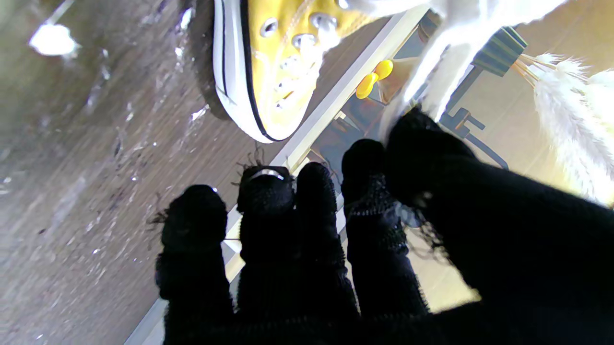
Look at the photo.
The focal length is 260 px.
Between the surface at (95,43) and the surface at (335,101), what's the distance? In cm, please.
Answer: 45.2 cm
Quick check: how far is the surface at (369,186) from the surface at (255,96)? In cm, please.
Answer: 8.8 cm
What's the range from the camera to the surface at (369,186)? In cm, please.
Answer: 10.5 cm
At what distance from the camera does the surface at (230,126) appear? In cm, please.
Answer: 23.4 cm
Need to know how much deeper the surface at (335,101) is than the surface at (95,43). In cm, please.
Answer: 42.1 cm
